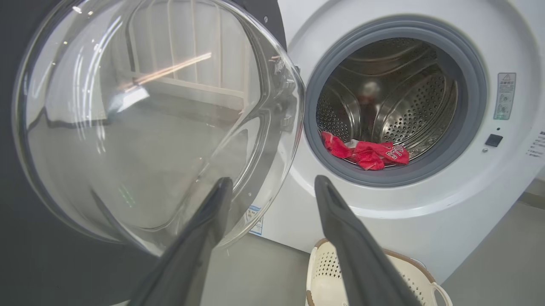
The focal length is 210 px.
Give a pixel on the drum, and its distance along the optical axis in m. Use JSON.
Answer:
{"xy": [400, 102], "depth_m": 0.647}

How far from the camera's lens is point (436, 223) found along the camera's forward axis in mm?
455

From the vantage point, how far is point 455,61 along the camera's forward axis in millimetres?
343

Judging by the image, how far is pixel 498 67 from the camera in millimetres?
326

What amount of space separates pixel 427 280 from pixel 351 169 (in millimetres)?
313

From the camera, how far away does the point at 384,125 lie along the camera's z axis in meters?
0.703

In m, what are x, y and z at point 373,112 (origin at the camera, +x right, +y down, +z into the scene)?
(0.340, -0.119, 0.692)

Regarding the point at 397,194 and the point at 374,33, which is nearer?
the point at 374,33

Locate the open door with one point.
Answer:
(140,128)

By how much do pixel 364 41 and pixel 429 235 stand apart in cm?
45.7

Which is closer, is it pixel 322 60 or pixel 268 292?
pixel 322 60

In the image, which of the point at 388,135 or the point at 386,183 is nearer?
the point at 386,183

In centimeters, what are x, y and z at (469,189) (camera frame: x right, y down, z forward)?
(40.7, 8.6, 41.1)

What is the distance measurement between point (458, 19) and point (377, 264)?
0.447 metres

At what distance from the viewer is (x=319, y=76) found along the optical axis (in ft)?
1.370

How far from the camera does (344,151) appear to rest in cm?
55.0

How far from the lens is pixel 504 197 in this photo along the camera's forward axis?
388 millimetres

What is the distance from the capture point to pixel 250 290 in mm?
535

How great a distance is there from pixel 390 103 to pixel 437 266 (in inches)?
18.40
